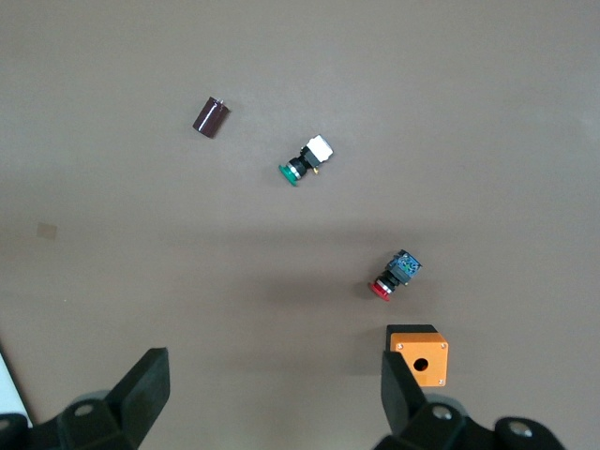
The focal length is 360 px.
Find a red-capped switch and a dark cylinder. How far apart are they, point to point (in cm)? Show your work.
Red-capped switch: pixel (395, 275), depth: about 54.8 cm
Dark cylinder: pixel (211, 117), depth: about 51.5 cm
Offset across the image: about 35.3 cm
Depth offset = 54.8 - 51.5 = 3.3 cm
Total distance = sqrt(offset across the image^2 + depth offset^2) = sqrt(35.3^2 + 3.3^2) = 35.5 cm
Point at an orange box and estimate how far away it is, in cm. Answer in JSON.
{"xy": [419, 354], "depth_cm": 53.0}
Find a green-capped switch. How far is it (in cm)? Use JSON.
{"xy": [307, 160], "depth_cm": 52.3}
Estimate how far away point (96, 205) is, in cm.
56.2
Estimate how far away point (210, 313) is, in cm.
58.9
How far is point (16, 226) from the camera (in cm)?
56.8
